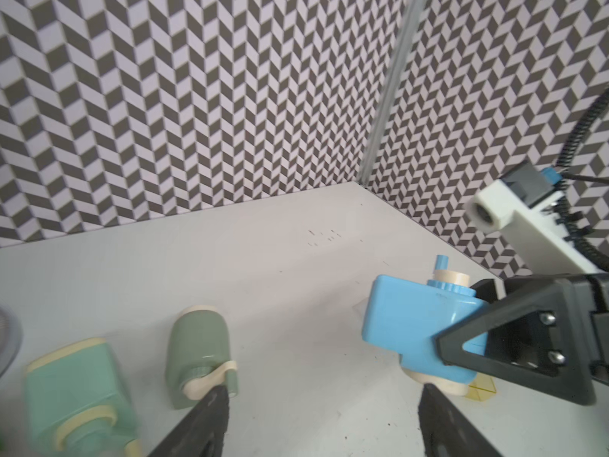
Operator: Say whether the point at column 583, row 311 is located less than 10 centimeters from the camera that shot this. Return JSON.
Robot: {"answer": false}
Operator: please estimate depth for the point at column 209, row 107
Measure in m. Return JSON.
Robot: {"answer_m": 0.494}
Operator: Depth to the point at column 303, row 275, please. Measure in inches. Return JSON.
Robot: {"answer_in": 18.2}
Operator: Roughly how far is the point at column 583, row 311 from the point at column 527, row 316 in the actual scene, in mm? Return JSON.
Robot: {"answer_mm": 27}
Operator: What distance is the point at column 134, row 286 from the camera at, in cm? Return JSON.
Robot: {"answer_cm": 37.8}
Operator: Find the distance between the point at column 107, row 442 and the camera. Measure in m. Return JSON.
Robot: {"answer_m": 0.194}
